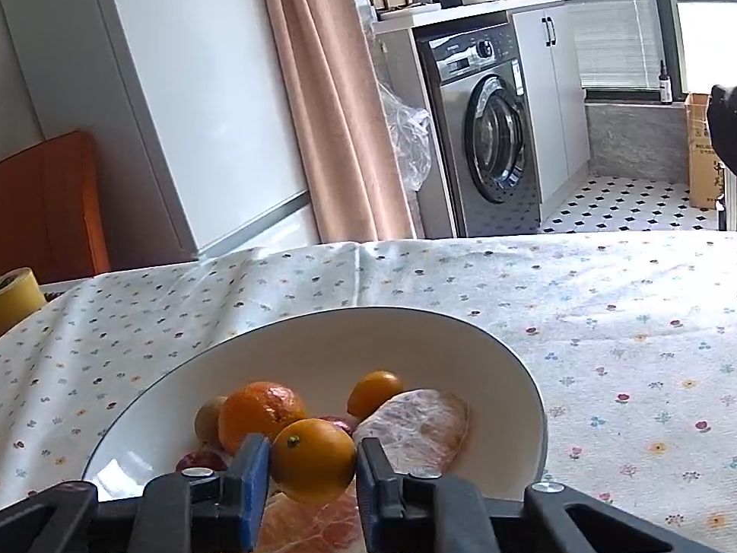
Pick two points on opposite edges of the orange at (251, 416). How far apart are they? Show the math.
Physical size: about 4.1 cm
Edges: (218, 435), (294, 392)
Size in pixels = sqrt((294 - 218)^2 + (435 - 392)^2) = 87 px
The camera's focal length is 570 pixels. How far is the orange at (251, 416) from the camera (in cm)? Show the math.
Depth = focal length * physical size / size in pixels = 570 * 4.1 / 87 = 26.9 cm
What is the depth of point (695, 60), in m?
1.959
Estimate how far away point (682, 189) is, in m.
2.079
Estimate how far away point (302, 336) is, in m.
0.316
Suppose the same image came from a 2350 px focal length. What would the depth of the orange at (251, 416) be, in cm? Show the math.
Depth = focal length * physical size / size in pixels = 2350 * 4.1 / 87 = 110.7 cm
